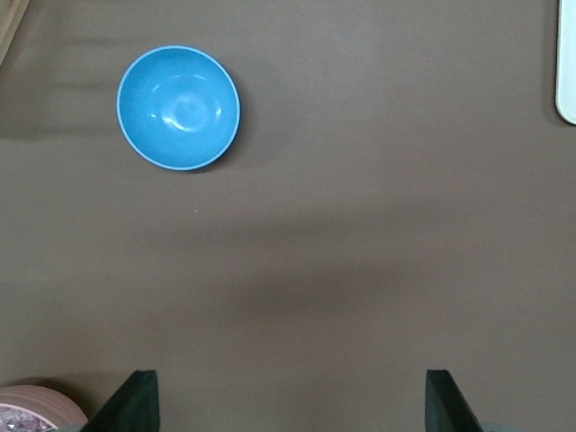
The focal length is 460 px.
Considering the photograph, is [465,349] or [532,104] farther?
[465,349]

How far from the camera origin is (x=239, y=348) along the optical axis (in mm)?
619

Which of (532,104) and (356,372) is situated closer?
(532,104)

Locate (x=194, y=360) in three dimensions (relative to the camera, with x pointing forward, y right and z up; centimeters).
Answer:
(62.5, -12.4, -19.4)

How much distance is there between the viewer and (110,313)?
2.019ft

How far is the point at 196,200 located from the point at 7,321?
301mm

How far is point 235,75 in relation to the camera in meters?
0.55

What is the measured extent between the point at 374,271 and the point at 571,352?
1.006 ft

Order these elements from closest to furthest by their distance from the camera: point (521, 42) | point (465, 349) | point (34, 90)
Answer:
point (521, 42), point (34, 90), point (465, 349)

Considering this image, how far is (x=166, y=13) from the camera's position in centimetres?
53.3

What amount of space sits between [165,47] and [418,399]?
1.829 ft

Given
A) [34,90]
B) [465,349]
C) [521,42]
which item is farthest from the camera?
[465,349]

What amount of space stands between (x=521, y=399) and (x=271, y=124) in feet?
1.70

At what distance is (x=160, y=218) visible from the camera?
0.58 metres

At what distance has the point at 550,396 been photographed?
0.62m

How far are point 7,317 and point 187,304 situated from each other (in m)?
0.24

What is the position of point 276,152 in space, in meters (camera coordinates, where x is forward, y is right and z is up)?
(0.562, -0.013, 0.078)

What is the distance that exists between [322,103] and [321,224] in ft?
0.49

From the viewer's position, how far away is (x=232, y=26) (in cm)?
53.3

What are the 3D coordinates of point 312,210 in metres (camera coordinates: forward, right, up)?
(0.575, 0.032, 0.008)

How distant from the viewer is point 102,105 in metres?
0.56

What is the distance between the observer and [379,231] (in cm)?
57.8

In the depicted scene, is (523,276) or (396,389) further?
(396,389)
